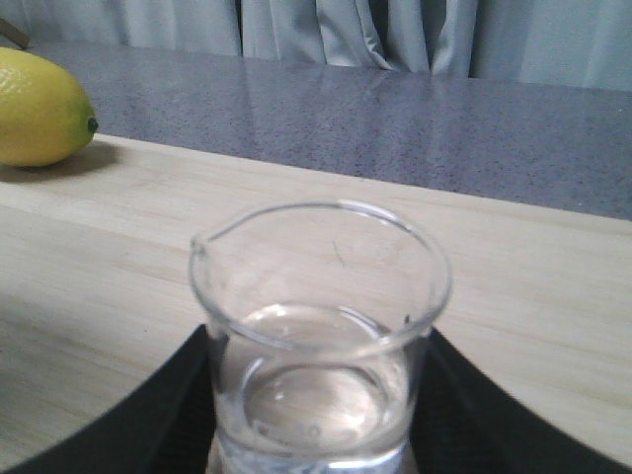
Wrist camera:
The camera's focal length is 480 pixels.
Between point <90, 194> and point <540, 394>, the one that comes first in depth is point <540, 394>.
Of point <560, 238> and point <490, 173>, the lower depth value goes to point <560, 238>.
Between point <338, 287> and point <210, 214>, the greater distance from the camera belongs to point <210, 214>.
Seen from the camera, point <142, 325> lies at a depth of 16 centimetres.
